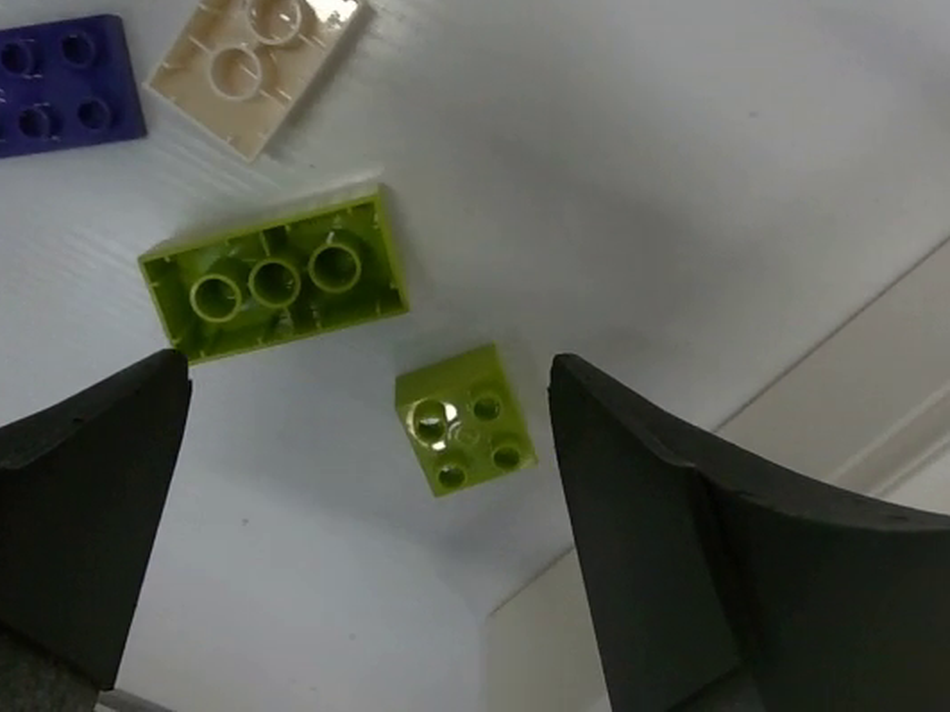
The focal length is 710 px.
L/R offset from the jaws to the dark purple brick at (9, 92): left by 4 inches
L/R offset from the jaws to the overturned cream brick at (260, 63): left by 1 inch
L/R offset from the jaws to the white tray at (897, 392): right by 5 inches
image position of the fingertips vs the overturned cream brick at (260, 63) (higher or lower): lower
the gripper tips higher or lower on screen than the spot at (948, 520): higher
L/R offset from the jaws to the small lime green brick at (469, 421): right by 1 inch
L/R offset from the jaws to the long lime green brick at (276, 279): left by 1 inch
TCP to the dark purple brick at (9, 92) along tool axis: 3 inches
